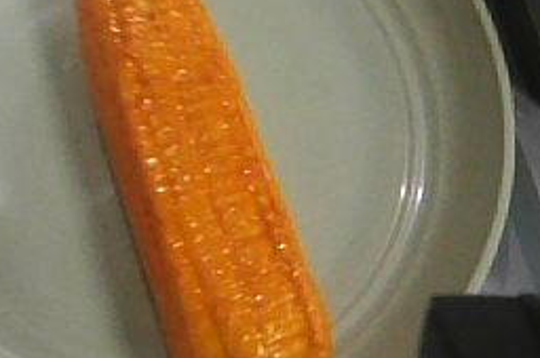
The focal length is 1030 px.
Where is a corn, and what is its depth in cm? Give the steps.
Position in the image: (241, 308)
Endpoints: (123, 200), (263, 153)
Size in pixels = sqrt((263 - 123)**2 + (200 - 153)**2) = 148 px
Actual size ~ 3.8 cm
Depth = focal length * actual size / size in pixels = 1030 * 3.8 / 148 = 26.4 cm
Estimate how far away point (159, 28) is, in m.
0.273
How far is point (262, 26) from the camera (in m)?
0.318
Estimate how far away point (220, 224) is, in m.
0.253
